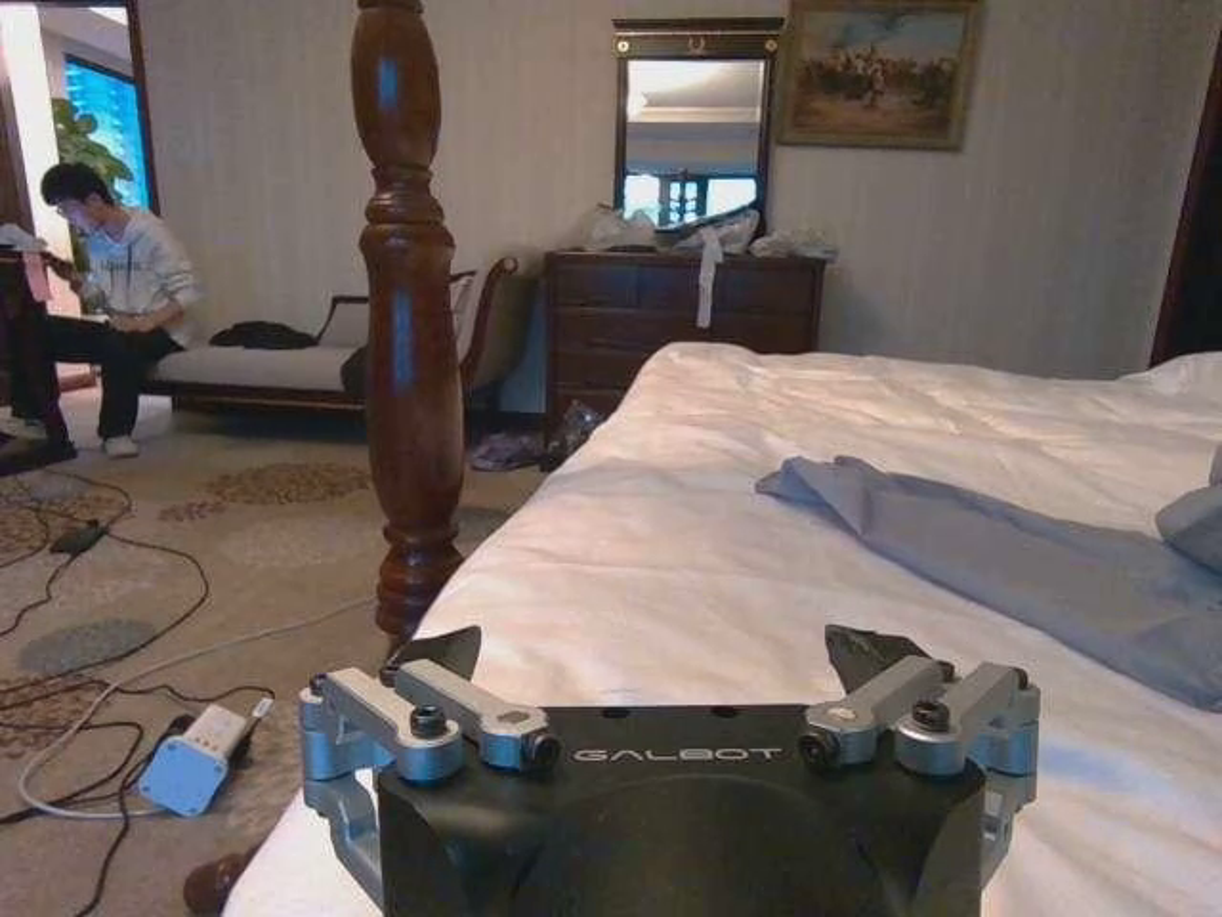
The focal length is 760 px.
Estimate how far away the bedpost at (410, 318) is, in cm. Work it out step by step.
Real size ≈ 7.4 cm
Opposite edges: (370, 321), (448, 317)
Size in pixels = sqrt((448 - 370)^2 + (321 - 317)^2) = 78 px
Depth = focal length * real size / size in pixels = 760 * 7.4 / 78 = 72.1 cm
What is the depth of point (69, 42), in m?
3.951
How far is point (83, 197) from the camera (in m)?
3.012
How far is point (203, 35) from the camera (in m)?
3.624
